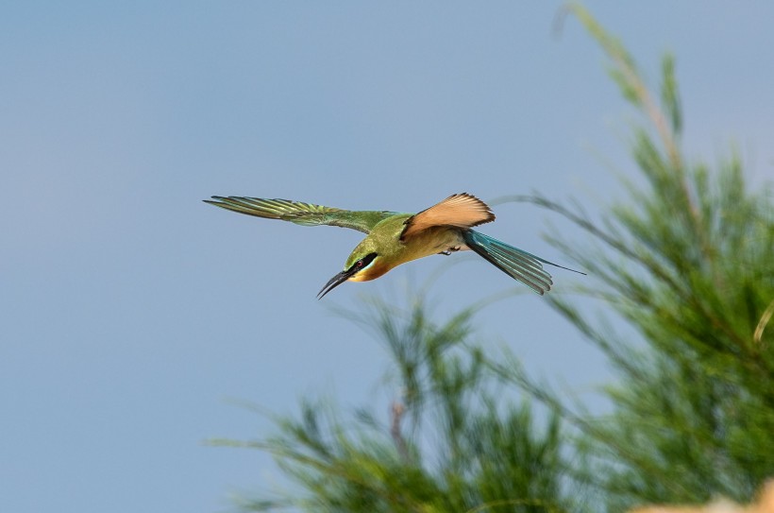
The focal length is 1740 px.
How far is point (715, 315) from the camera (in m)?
1.352
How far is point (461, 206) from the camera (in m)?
1.005
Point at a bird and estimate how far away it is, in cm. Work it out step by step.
Position in the image: (404, 235)
Opposite edges: (206, 201), (582, 272)
Apparent span = sqrt((582 - 206)^2 + (272 - 201)^2) = 383 px
True span: about 25.0 cm
Distance from the camera = focal length * true span / apparent span = 1740 * 25.0 / 383 = 113.6 cm
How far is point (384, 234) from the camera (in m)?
1.132
